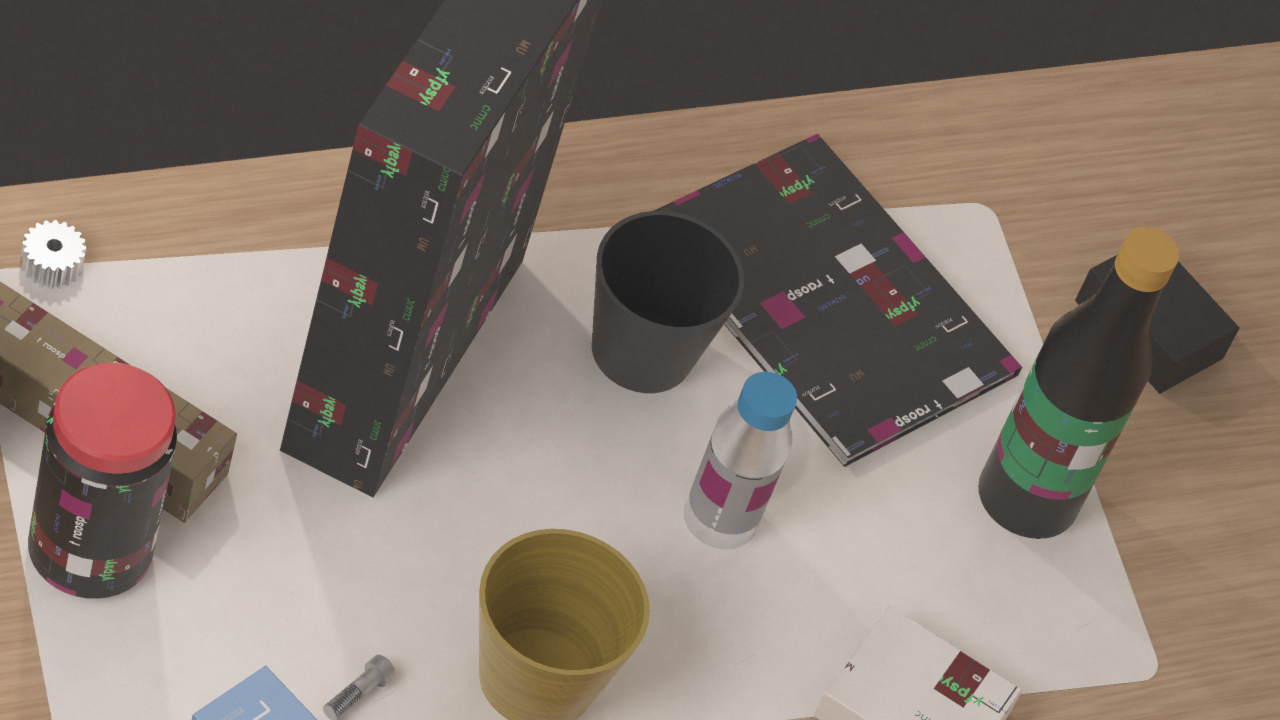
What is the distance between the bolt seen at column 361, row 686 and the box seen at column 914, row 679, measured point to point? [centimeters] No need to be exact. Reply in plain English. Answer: Close to 30 cm.
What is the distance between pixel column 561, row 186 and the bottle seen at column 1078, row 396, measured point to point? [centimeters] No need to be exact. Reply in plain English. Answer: Close to 36 cm.
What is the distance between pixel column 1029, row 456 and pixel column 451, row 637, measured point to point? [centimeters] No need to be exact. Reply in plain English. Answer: Close to 34 cm.
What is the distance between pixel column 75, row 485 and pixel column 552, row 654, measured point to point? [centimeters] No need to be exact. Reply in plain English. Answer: Close to 28 cm.
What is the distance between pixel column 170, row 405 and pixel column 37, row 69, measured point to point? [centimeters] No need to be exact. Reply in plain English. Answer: Close to 128 cm.
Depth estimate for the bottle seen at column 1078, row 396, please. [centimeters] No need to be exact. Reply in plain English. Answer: Approximately 222 cm.
